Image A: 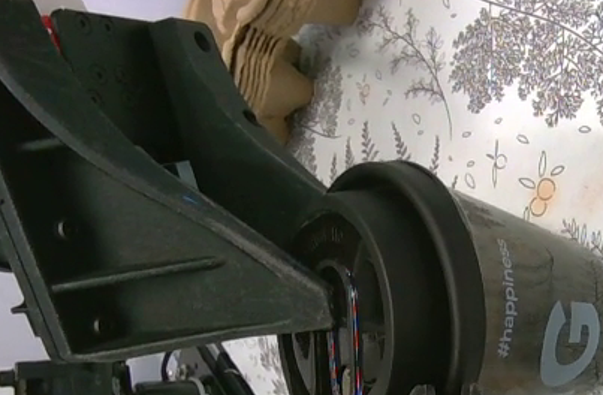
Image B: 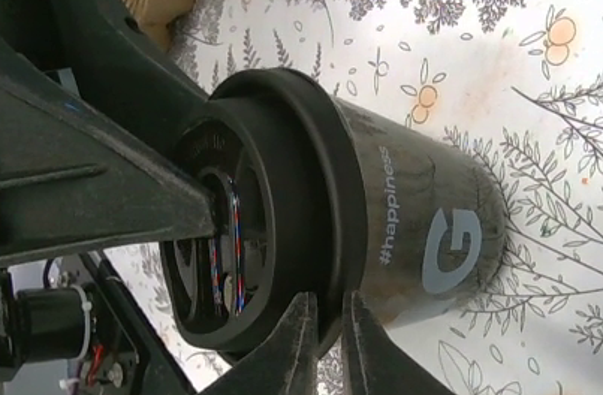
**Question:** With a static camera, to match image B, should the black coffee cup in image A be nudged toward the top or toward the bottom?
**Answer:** Toward the top.

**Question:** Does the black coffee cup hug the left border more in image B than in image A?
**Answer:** Yes.

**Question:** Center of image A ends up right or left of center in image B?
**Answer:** Left.

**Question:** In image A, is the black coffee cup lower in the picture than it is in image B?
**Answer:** Yes.

